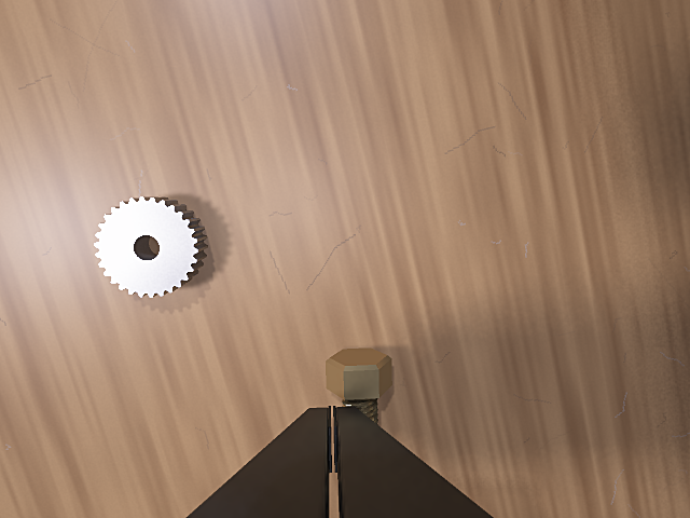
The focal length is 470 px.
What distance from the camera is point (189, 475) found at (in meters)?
0.165

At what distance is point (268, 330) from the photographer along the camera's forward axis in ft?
0.523

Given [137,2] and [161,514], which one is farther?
[161,514]

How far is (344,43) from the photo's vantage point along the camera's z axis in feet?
0.487

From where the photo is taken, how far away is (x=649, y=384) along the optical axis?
169 millimetres

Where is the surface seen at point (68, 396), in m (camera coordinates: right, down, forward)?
(-0.093, 0.046, 0.159)

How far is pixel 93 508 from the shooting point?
6.49 inches

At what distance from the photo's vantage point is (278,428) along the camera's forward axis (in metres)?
0.164

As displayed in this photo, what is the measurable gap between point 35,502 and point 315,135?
159 mm

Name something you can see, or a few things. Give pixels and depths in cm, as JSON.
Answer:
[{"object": "bolt", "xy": [359, 378], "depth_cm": 14.4}, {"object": "gear", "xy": [136, 253], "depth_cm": 14.2}]

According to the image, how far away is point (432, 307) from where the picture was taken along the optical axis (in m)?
0.161

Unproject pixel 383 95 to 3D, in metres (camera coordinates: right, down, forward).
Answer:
(0.012, -0.052, 0.151)

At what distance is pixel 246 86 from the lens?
0.488 feet

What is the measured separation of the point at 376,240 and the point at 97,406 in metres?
0.110

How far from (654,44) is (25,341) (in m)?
0.228

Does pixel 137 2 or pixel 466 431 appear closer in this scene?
pixel 137 2

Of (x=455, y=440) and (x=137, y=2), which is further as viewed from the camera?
(x=455, y=440)

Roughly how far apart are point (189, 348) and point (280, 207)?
0.186ft
